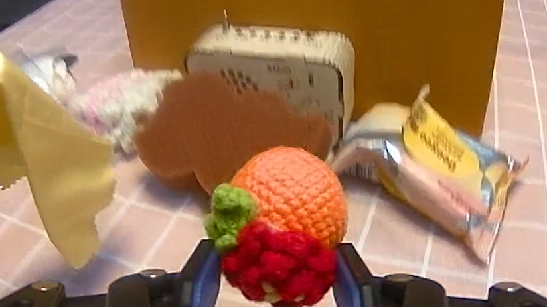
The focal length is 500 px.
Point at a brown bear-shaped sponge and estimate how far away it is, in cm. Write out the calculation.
Position in the image: (206, 127)
Opposite edges: (137, 153), (290, 106)
Size in pixels = √((290 - 137)² + (153 - 106)²) = 160 px
Physical size ≈ 10.3 cm
Distance = focal length × physical size / size in pixels = 500 × 10.3 / 160 = 32.2 cm
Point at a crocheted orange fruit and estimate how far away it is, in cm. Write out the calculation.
Position in the image: (295, 190)
Opposite edges: (238, 171), (347, 209)
Size in pixels = √((347 - 238)² + (209 - 171)²) = 115 px
Physical size ≈ 3.4 cm
Distance = focal length × physical size / size in pixels = 500 × 3.4 / 115 = 14.8 cm
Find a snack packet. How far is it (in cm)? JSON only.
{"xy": [453, 178], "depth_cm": 27.5}
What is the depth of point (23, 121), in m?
0.180
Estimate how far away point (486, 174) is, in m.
0.285
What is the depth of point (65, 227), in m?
0.214
